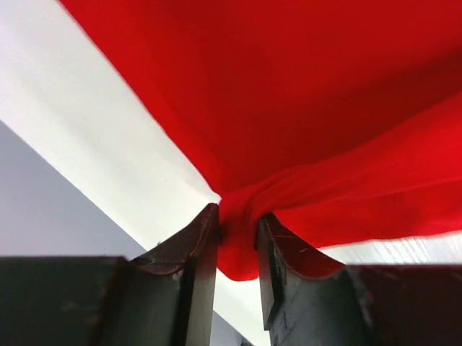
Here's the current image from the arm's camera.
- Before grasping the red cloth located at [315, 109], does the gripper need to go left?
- Nope
